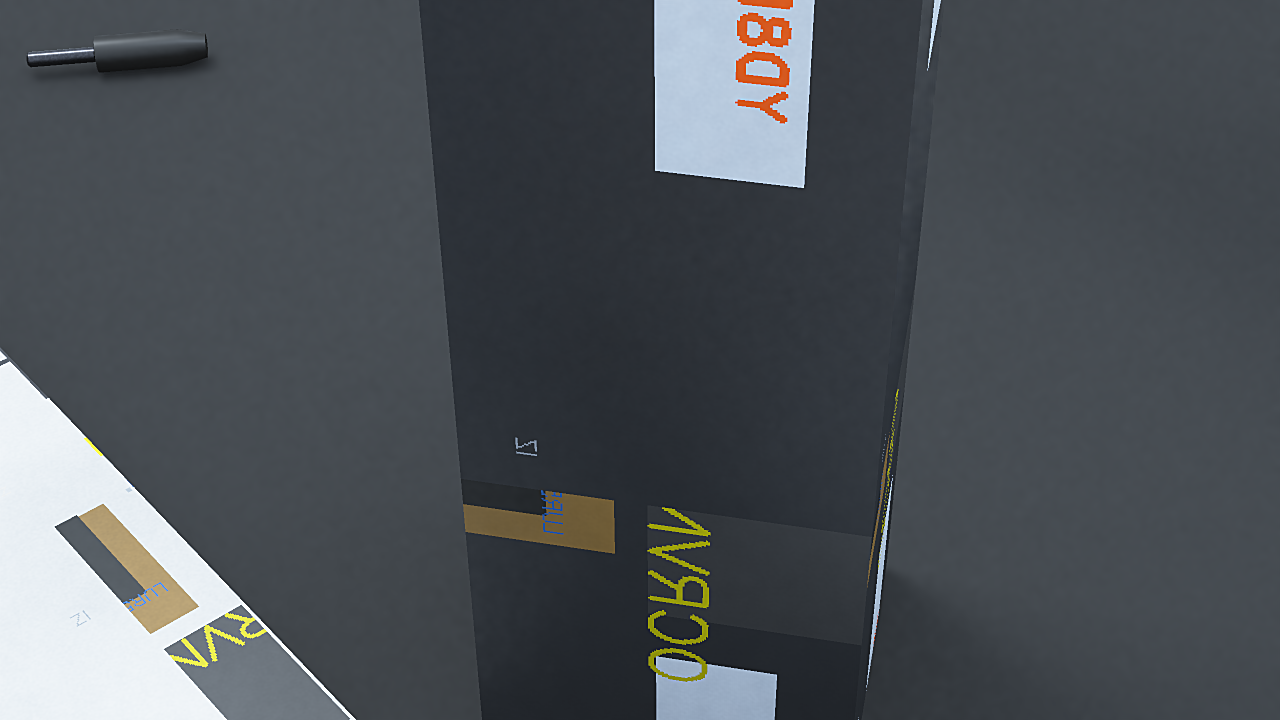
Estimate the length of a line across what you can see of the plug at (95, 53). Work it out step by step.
Physical size ≈ 4.7 cm
Edge pixels: (26, 59), (207, 45)
Size in pixels = √((207 - 26)² + (59 - 45)²) = 182 px
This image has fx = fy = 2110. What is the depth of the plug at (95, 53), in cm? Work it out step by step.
Distance = focal length × physical size / size in pixels = 2110 × 4.7 / 182 = 54.5 cm
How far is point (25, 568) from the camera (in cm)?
40.6
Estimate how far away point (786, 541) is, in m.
0.329
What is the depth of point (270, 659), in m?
0.388
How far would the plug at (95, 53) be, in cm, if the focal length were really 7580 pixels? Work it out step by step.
Distance = focal length × physical size / size in pixels = 7580 × 4.7 / 182 = 195.7 cm
